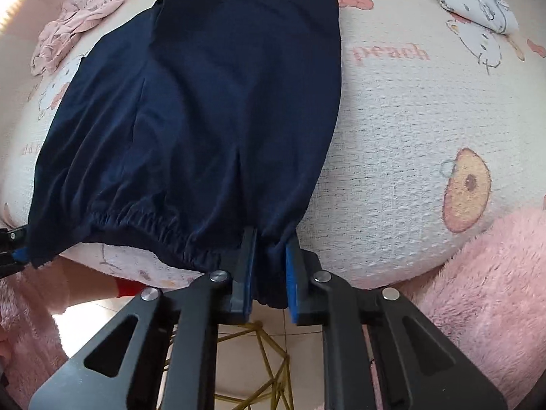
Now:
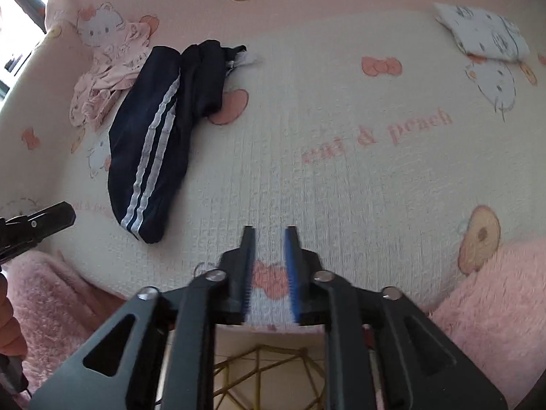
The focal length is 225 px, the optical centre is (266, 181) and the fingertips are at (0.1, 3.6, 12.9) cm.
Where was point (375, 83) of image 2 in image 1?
[341, 12]
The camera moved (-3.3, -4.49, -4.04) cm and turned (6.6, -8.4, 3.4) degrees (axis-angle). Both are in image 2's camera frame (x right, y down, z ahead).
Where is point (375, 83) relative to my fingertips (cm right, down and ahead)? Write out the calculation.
Match in image 1: (341, 12)
Lens distortion: too large to triangulate
Depth by eye ≈ 22.2 cm
Right of the camera ≈ 12.6 cm
Down from the camera ≈ -11.5 cm
Offset = (right, down, depth) - fingertips = (12.6, -11.5, 22.2) - (0.1, 3.6, 12.9) = (12.5, -15.1, 9.3) cm
Would closing now pinch that exact spot? no
